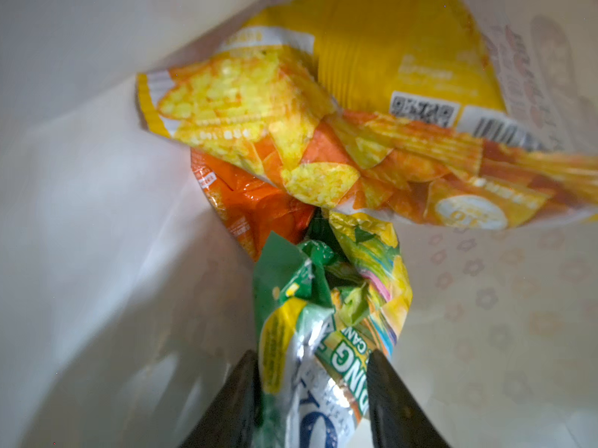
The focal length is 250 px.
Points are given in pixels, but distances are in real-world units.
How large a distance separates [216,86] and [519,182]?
99mm

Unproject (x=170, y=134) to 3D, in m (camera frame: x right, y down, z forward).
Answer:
(-0.042, -0.028, 0.085)

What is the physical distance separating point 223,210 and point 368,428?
13.6 centimetres

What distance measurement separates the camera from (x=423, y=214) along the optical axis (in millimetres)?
91

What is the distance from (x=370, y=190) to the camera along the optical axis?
0.331ft

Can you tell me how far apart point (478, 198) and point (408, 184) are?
0.86 inches

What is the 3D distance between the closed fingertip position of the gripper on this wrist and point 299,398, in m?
0.014

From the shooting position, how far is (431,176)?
81 millimetres

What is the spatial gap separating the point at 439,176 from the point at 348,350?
6.6 cm

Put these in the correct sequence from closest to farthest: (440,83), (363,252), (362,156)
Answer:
(440,83)
(362,156)
(363,252)

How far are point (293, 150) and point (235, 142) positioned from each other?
0.070 feet

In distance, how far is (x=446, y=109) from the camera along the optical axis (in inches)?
2.82

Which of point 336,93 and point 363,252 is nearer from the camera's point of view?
point 336,93

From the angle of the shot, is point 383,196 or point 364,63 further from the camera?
point 383,196

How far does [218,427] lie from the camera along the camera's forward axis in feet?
0.210

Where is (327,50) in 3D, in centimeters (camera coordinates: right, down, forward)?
(0.9, -5.3, 8.0)

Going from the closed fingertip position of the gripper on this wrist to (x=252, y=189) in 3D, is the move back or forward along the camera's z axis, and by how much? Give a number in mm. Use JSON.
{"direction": "forward", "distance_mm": 28}

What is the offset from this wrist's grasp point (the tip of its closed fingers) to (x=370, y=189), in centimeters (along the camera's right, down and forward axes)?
(2.4, -6.2, 0.4)

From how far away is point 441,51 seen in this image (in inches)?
2.74

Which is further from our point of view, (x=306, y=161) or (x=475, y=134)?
(x=306, y=161)

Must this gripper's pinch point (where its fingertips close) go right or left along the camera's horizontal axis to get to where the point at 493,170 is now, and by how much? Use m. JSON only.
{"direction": "right", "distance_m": 0.052}

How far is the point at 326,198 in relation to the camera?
104 millimetres

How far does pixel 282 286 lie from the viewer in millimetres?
85

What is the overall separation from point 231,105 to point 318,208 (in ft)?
0.191

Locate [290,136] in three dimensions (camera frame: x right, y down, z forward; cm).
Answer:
(-0.3, -3.1, 9.3)

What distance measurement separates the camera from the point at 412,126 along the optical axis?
77mm

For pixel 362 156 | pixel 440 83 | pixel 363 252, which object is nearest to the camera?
pixel 440 83
